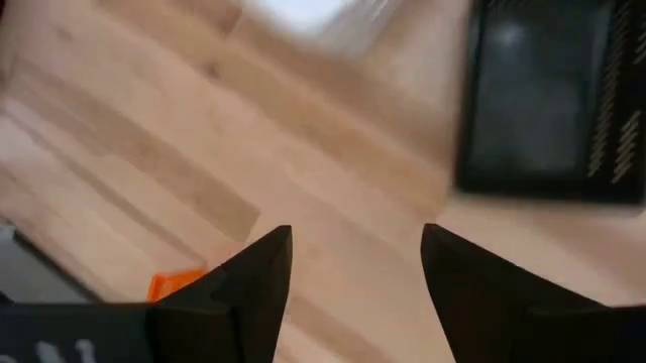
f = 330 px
Query: Identify the one closer to the camera: the black basket at <550, 111> or point <6, 124>.
Result: the black basket at <550, 111>
Query: how far away is point <230, 93> from the camera in this shot
[cm]
Result: 32.9 centimeters
Query: how far is point <6, 124> from the black basket at <550, 111> in real life
[cm]
Result: 61.2 centimeters
Query: How far into the scene is point <55, 25>, counting from the camera in cm?
Result: 37.6 centimeters
Query: is point <258, 327> closer than 13 centimeters to the camera
Answer yes or no.
Result: yes
